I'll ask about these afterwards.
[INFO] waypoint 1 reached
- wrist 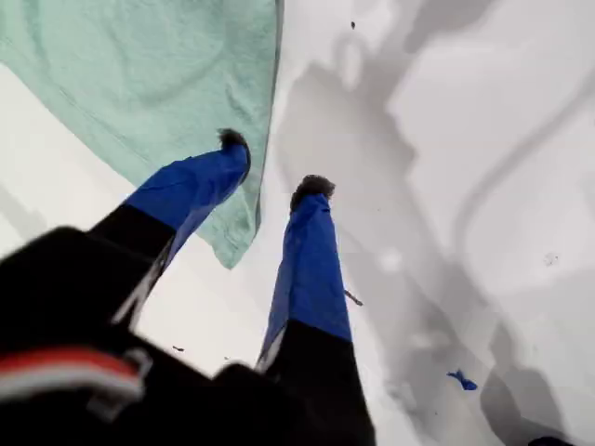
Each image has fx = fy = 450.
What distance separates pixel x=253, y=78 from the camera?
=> Roughly 23.0 cm.
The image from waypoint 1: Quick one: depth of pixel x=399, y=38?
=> Roughly 19.4 cm.
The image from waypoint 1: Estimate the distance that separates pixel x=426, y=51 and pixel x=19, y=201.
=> Somewhere around 37.1 cm.
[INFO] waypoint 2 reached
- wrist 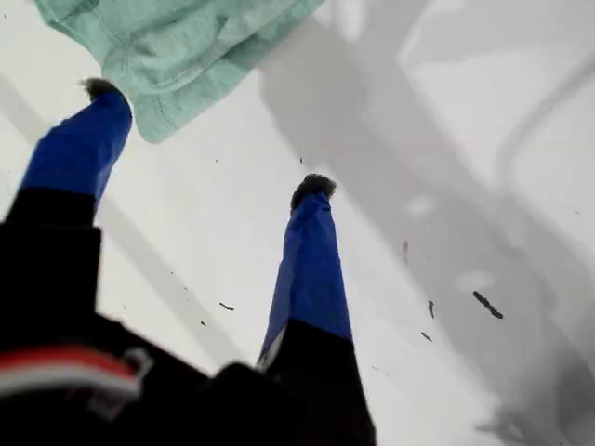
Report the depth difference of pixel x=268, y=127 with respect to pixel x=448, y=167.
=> Pixel x=268, y=127 is 4.0 cm farther back.
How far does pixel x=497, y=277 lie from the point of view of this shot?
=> Looks like 18.6 cm.
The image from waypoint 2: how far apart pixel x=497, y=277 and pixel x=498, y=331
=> The distance is about 2.8 cm.
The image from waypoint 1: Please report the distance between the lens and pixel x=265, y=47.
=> 22.0 cm, roughly.
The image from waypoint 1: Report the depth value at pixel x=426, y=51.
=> 19.1 cm.
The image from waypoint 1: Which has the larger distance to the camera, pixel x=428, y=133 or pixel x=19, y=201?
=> The more distant is pixel x=19, y=201.
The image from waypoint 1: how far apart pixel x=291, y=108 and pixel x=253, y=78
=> About 2.4 cm apart.
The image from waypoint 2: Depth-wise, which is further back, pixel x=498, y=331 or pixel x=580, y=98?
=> pixel x=498, y=331
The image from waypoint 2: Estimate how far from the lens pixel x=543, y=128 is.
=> Estimated at 15.3 cm.
